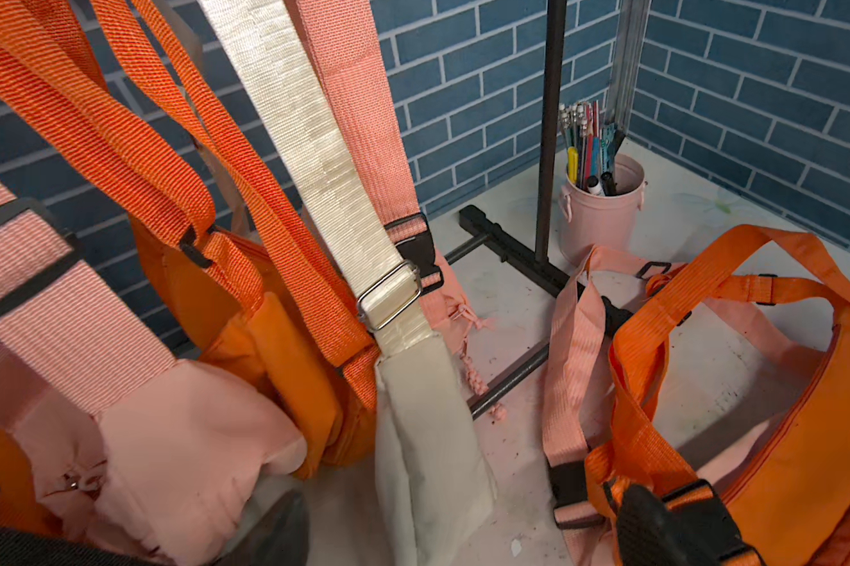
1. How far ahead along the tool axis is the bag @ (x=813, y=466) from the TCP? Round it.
Approx. 16 centimeters
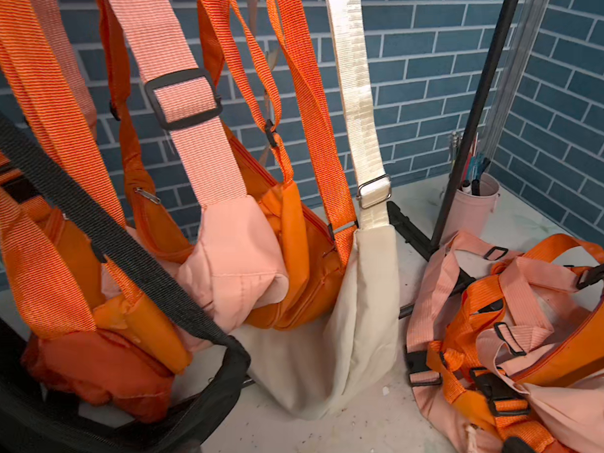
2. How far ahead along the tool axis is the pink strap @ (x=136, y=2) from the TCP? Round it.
Approx. 18 centimeters
